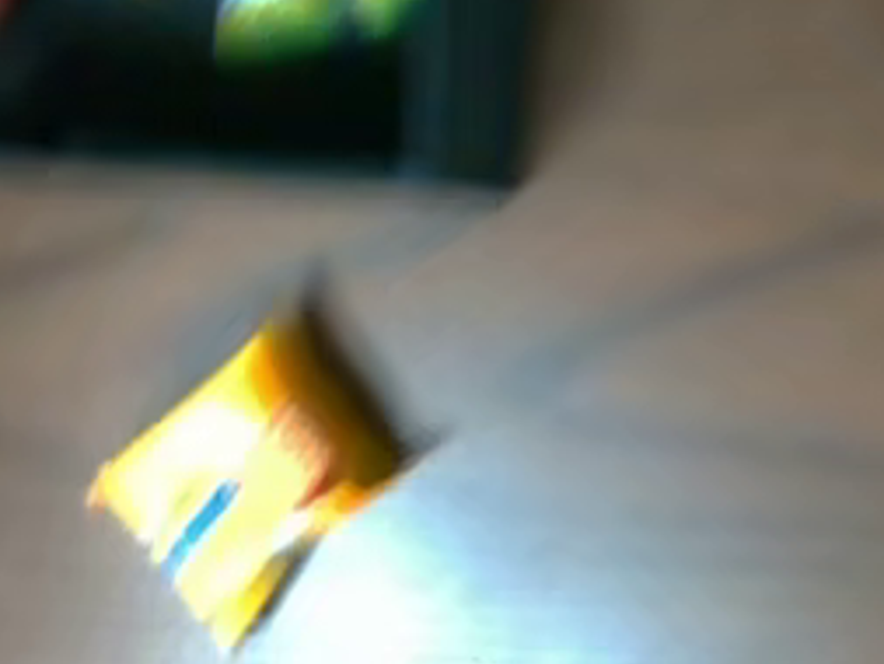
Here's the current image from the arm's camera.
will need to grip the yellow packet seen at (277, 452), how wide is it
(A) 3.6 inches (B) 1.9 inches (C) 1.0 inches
B
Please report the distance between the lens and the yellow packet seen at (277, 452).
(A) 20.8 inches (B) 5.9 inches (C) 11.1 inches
C
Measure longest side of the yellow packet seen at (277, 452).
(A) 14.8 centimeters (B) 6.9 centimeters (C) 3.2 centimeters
B
